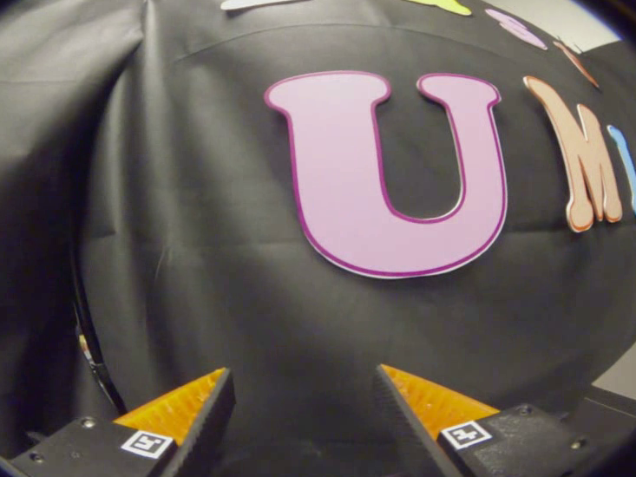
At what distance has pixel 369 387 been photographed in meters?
0.313

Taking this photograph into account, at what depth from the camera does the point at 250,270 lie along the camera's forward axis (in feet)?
1.019

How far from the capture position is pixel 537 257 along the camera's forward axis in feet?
1.012

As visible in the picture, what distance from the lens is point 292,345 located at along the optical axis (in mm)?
312

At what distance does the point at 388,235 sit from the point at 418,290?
3.25 inches

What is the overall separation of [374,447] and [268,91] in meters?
0.595

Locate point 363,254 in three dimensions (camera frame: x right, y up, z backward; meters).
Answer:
(0.051, -0.020, -0.309)

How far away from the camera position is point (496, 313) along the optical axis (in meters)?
0.312

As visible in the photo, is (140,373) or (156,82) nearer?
(140,373)

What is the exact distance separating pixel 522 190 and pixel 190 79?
486mm

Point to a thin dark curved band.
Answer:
[89,349]

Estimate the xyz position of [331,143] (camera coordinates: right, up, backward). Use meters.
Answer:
(0.016, 0.122, -0.302)

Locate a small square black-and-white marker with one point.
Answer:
(147, 444)

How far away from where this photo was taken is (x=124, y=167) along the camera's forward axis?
0.859 ft

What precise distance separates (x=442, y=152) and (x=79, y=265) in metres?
0.449

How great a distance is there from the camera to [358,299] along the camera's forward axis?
312mm

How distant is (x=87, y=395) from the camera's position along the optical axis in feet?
0.645

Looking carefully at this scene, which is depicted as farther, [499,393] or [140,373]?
[499,393]
